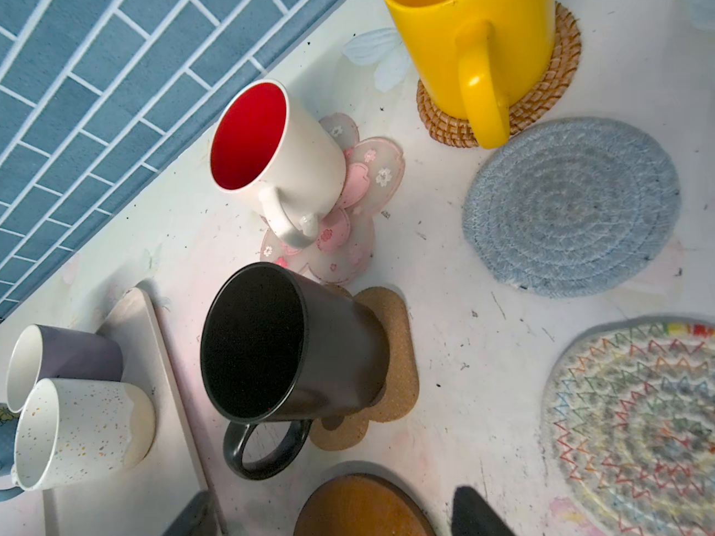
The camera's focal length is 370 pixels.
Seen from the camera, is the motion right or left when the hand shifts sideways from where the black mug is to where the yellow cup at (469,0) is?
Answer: right
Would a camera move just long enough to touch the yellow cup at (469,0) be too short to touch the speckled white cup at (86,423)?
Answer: yes
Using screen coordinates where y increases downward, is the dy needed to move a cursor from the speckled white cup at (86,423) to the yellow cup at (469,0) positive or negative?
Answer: negative
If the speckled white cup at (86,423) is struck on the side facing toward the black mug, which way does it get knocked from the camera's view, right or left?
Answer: left
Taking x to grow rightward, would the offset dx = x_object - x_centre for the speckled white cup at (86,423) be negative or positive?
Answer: negative
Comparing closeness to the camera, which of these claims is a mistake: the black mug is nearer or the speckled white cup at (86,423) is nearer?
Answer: the speckled white cup is nearer
